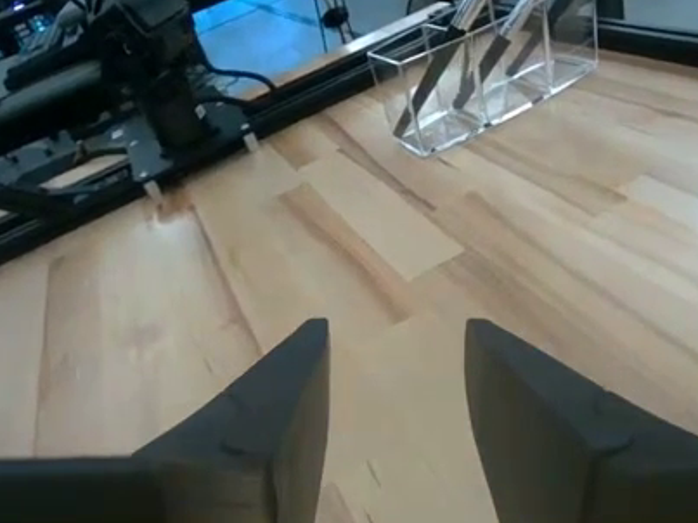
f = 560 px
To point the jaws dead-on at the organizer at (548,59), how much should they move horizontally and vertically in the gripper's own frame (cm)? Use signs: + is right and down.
[14.7, -3.9]
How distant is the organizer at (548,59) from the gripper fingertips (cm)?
40.3
